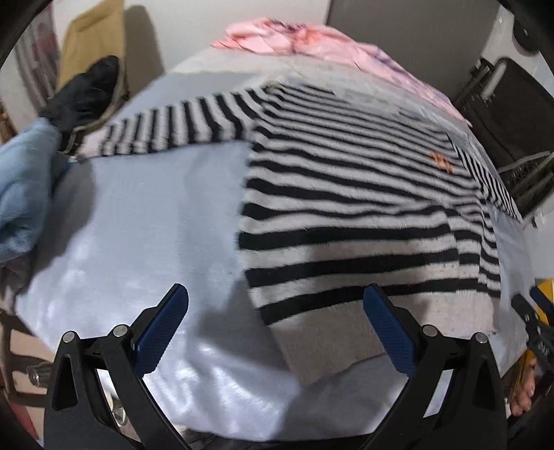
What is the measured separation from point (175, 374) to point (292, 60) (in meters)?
0.695

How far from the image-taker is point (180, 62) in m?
0.732

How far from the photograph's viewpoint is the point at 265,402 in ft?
0.377

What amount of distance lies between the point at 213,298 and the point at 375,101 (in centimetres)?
45.5

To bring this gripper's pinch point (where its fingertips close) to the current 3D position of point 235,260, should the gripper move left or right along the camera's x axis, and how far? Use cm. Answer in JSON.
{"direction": "left", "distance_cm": 3.2}

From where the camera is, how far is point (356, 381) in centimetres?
12.6

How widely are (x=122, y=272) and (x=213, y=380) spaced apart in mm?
118

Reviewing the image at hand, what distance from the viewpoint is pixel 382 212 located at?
193 mm

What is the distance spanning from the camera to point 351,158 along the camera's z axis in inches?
9.45

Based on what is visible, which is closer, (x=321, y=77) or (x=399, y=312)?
(x=399, y=312)

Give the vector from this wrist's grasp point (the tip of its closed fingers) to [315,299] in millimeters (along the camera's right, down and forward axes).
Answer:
(29, 16, 12)

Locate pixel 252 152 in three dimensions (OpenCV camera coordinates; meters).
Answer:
(-0.023, -0.078, 0.211)

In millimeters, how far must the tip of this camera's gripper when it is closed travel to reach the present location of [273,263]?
26

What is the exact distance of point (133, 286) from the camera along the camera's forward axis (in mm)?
147

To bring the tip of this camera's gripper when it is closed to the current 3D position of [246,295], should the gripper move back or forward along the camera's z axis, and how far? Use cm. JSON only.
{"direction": "forward", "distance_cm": 2.5}

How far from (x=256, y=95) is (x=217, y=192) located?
20.8cm

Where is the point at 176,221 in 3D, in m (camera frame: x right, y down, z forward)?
(-0.090, -0.006, 0.181)

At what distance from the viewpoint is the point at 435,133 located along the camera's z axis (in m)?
0.332

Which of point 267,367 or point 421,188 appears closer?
point 267,367

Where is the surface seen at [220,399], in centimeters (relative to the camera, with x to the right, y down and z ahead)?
(-3.9, 12.3, 11.2)

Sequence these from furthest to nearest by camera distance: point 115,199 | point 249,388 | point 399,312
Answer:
point 115,199 → point 249,388 → point 399,312

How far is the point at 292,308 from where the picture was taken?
0.139 meters

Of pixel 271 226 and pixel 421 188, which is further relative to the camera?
pixel 421 188

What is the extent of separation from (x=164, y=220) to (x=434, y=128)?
0.540m

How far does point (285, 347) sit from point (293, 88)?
0.389 meters

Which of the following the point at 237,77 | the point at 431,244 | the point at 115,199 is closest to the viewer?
the point at 431,244

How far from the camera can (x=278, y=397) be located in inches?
4.64
